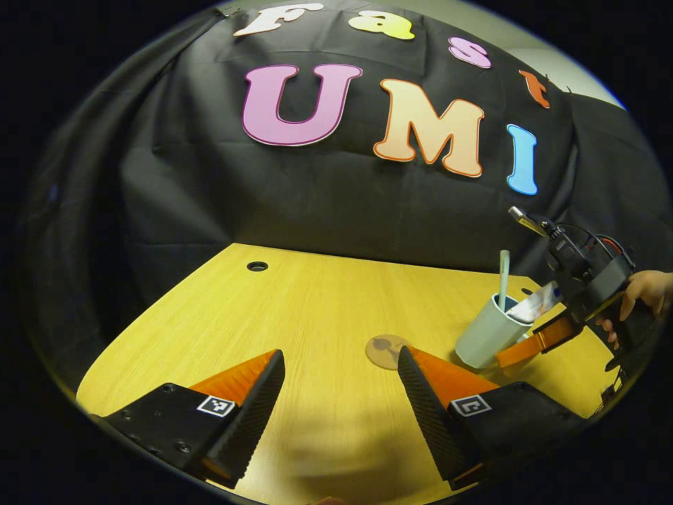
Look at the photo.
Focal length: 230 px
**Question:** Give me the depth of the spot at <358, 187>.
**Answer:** 581 millimetres from the camera.

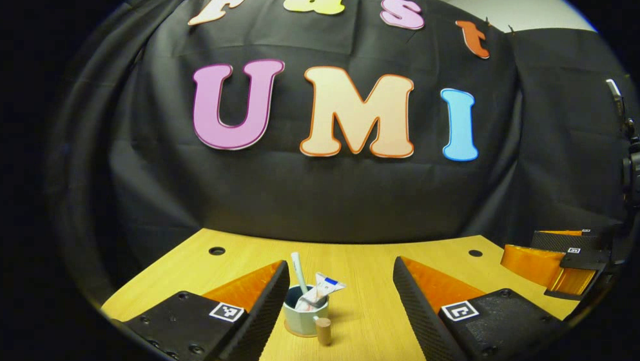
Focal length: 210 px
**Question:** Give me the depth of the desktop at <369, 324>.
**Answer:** 288 millimetres from the camera.

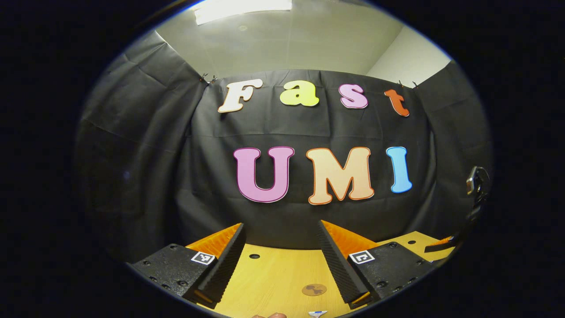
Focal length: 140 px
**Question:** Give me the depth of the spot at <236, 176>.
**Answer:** 686 millimetres from the camera.

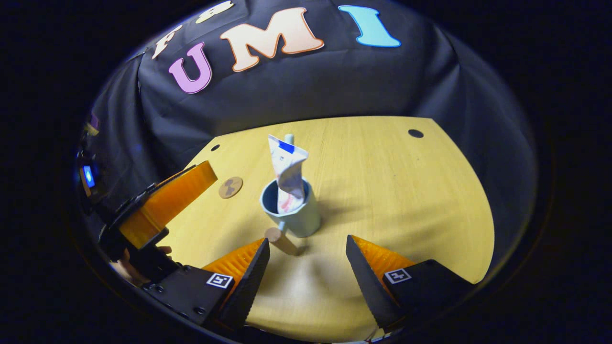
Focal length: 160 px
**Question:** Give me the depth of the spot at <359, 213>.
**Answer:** 272 millimetres from the camera.

